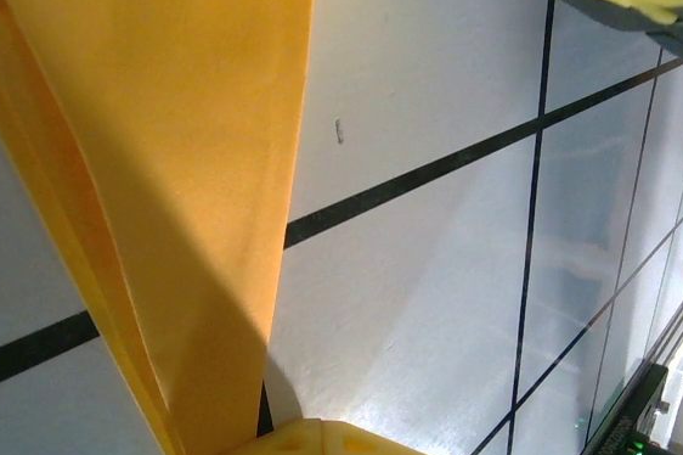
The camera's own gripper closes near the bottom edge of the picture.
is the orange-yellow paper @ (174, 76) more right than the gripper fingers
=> no
